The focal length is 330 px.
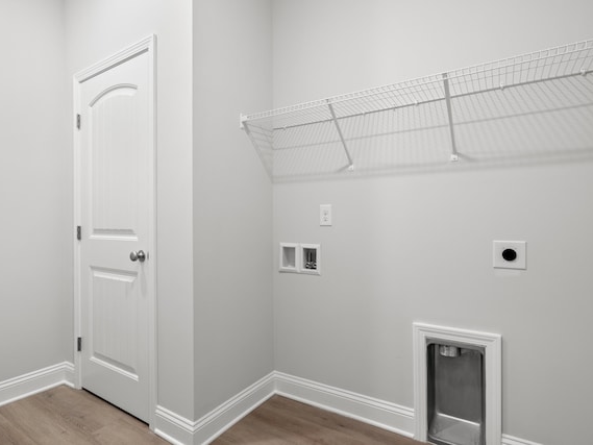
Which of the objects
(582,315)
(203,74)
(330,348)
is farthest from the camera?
(330,348)

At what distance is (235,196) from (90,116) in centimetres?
111

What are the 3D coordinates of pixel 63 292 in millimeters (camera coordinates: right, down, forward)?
(-1609, 481, 2222)

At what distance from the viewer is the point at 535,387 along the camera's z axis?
144 centimetres

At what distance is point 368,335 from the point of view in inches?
70.8

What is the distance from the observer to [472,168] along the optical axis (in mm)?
1535

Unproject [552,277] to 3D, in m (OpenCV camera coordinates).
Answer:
(1.06, 0.23, 1.40)

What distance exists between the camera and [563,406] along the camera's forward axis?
1.39 meters

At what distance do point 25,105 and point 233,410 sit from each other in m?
2.25

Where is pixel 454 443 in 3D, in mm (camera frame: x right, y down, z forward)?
(750, 1050, 1591)

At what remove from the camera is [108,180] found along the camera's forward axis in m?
1.93

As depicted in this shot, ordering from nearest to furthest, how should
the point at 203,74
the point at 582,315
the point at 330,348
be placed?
the point at 582,315, the point at 203,74, the point at 330,348

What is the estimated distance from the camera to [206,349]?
1629 millimetres

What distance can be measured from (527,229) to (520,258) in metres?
0.13

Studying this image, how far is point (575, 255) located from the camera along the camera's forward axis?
53.5 inches

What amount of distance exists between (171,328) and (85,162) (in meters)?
1.25

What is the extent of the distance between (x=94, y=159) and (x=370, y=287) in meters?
1.83

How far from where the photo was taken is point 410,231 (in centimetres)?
168

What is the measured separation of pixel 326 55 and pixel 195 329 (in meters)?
1.64

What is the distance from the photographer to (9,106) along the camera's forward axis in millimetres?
1973

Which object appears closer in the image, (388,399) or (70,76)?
(388,399)

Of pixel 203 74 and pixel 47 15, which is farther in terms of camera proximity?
pixel 47 15
